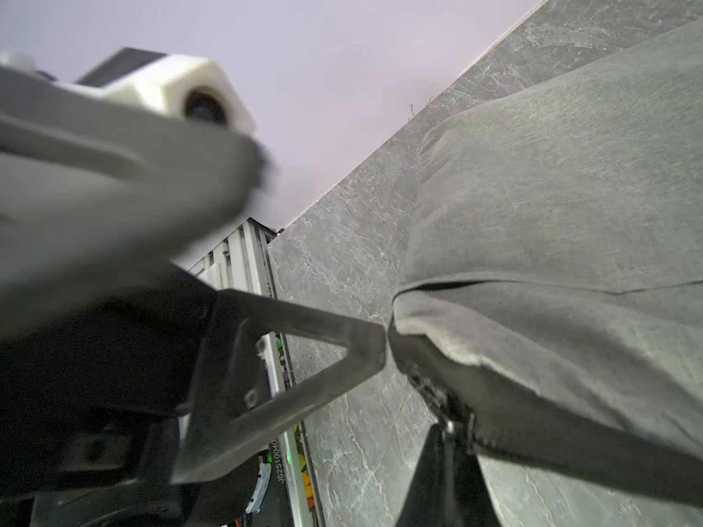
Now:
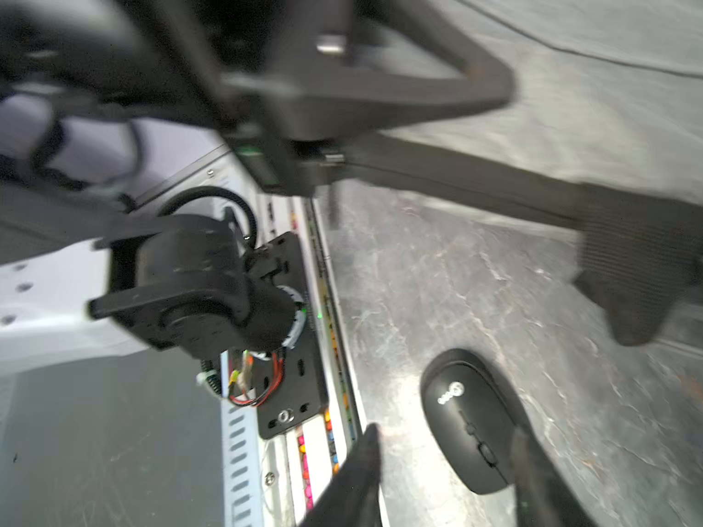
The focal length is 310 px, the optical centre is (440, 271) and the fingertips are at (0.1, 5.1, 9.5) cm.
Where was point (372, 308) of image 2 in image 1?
[342, 448]
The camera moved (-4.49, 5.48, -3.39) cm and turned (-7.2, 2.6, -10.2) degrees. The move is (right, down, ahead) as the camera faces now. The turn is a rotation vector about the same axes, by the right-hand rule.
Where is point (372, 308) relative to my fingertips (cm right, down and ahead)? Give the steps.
Match in image 1: (342, 448)
Lens distortion: small, but non-square pixels can throw off triangulation
Depth by eye ~ 30.6 cm
Right of the camera ~ -6.7 cm
Down from the camera ~ 3.3 cm
Offset = (right, down, depth) - fingertips = (-6.7, 3.3, 30.6) - (0.1, 5.1, 9.5) = (-6.8, -1.8, 21.1) cm
Between the fingers? no
